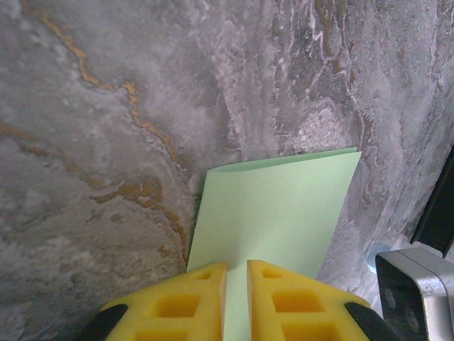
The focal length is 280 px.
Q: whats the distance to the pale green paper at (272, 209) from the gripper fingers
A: about 2.6 centimeters
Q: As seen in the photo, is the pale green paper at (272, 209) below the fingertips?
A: no
